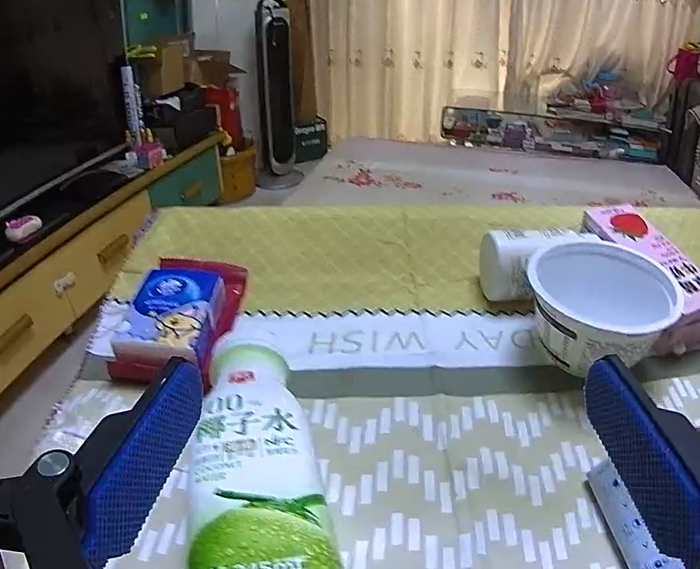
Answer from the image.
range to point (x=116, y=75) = 63.6 inches
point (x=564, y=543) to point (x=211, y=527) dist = 5.5 inches
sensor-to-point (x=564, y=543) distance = 6.4 inches
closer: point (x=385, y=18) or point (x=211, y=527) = Point (x=211, y=527)
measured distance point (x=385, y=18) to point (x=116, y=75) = 61.2 inches
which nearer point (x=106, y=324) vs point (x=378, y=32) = Point (x=106, y=324)
